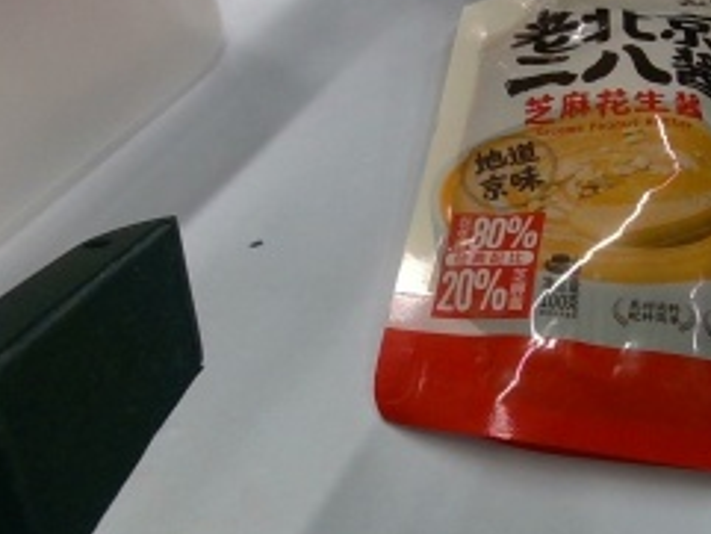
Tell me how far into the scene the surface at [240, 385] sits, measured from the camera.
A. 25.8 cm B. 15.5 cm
B. 15.5 cm

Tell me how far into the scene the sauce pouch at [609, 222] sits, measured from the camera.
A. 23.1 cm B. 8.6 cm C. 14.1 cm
C. 14.1 cm

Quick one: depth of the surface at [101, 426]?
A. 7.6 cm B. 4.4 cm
A. 7.6 cm

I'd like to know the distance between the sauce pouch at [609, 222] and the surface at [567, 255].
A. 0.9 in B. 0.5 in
B. 0.5 in

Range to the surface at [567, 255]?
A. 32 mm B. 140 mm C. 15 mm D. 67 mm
B. 140 mm

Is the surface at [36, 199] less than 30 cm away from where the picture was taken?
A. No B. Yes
B. Yes

